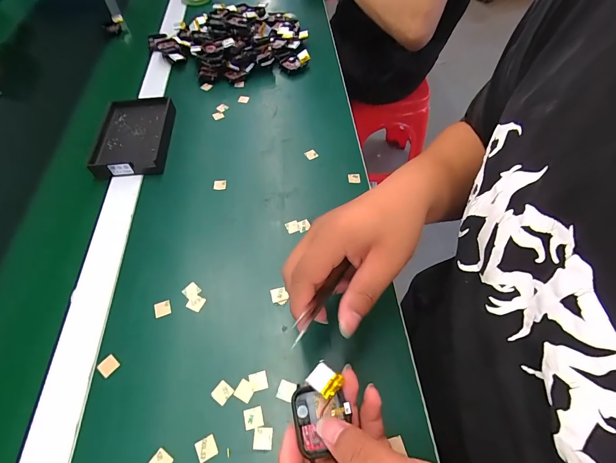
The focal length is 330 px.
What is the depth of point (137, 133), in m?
0.455
